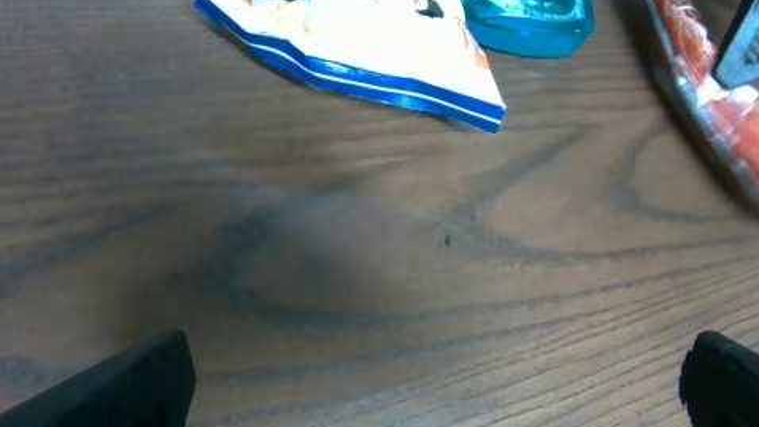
- gripper-frame in-plane fingertip move to the blue mouthwash bottle at (x=529, y=8): Right: 4.8 centimetres, up: 3.4 centimetres
- lateral and vertical TCP move to the snack bag at (x=356, y=27): Left: 3.3 centimetres, up: 3.4 centimetres
- remaining gripper advance to the snack bag at (x=356, y=27): 15.1 centimetres
- tool tip to the blue mouthwash bottle at (x=529, y=8) along axis: 20.6 centimetres
